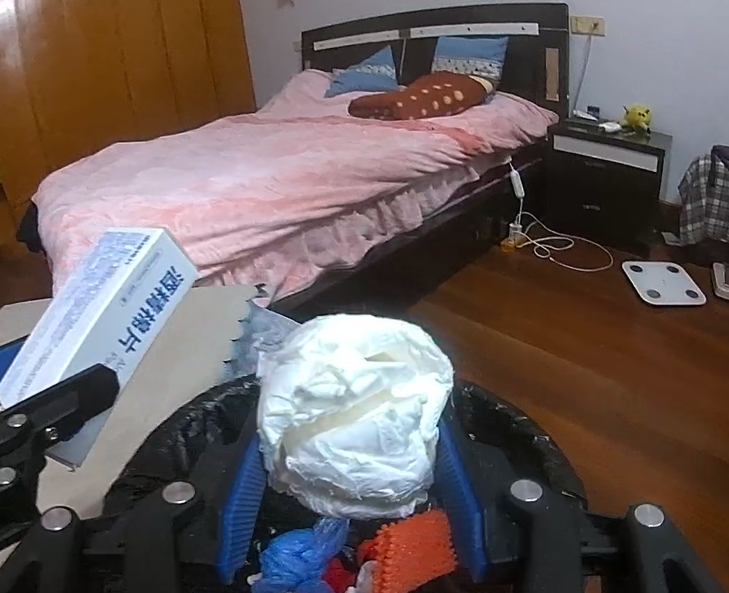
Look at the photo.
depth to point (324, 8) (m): 2.52
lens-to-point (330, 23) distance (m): 2.56
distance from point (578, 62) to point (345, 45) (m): 1.53
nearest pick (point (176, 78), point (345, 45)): point (345, 45)
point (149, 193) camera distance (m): 0.96
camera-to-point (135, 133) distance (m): 2.90
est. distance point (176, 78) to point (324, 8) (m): 1.38
